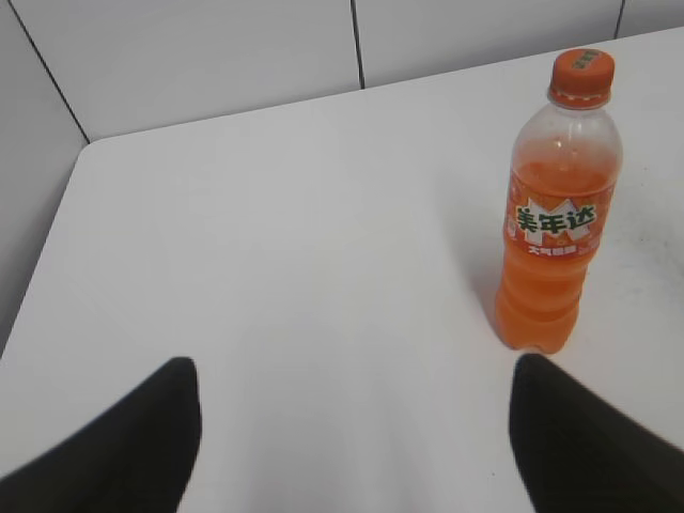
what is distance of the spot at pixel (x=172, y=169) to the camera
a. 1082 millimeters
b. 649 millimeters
b.
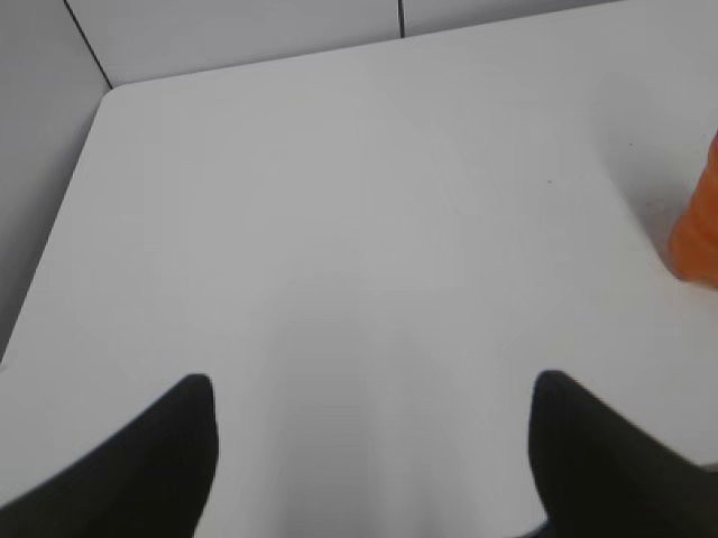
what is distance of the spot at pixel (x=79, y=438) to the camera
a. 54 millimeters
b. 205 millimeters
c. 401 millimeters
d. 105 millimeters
c.
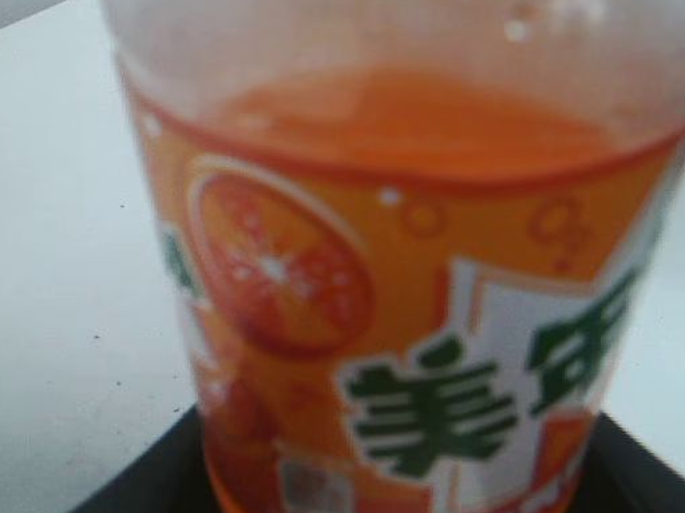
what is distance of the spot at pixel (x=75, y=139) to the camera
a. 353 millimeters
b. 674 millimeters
a.
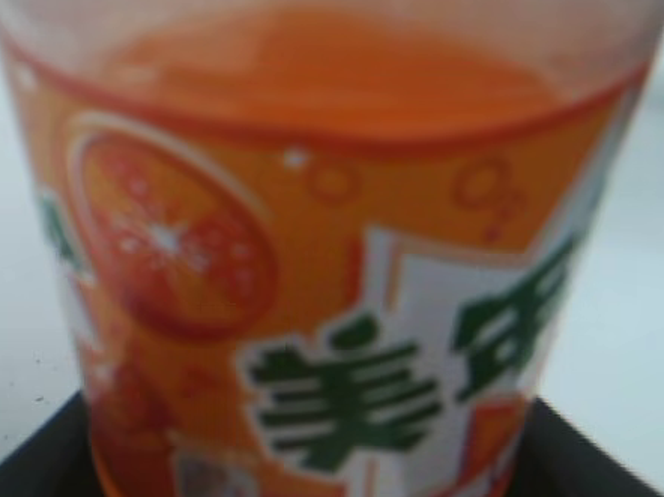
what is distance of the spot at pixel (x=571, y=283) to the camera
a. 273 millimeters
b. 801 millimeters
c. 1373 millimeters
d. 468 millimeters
a.
